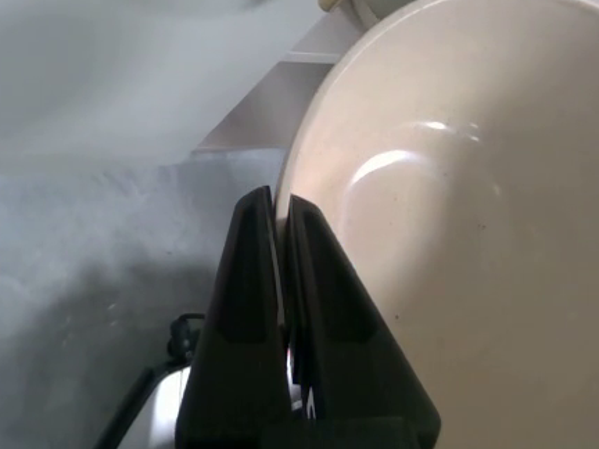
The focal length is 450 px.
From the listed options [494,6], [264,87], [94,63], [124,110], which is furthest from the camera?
[264,87]

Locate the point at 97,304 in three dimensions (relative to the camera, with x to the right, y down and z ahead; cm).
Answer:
(-31.4, 12.4, 66.8)

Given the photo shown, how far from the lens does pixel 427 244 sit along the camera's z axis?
0.580 ft

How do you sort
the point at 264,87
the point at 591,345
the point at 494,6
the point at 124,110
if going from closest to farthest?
the point at 494,6
the point at 591,345
the point at 124,110
the point at 264,87

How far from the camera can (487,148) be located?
0.17 meters

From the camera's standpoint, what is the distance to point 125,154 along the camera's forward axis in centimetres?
53.6

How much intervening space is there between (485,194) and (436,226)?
0.02 metres

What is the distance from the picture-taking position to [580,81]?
5.82 inches

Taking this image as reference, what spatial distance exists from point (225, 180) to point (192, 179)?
6.3 centimetres

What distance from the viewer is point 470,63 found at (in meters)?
0.15

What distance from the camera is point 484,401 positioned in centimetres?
15.5

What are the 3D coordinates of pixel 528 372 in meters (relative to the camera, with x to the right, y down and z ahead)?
(0.076, 0.049, 0.160)

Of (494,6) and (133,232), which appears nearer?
(494,6)

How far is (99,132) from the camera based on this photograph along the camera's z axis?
43.4cm

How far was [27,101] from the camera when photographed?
32.4cm

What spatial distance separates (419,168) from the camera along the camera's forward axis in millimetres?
174

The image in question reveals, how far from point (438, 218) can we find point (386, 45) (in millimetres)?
73

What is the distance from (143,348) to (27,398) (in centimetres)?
18.0

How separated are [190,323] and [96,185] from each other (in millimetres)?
288

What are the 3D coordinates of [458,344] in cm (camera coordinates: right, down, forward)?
(5.6, 4.3, 16.9)

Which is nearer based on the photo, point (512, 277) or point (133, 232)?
point (512, 277)

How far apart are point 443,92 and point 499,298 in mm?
78

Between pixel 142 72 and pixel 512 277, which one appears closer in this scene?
pixel 512 277
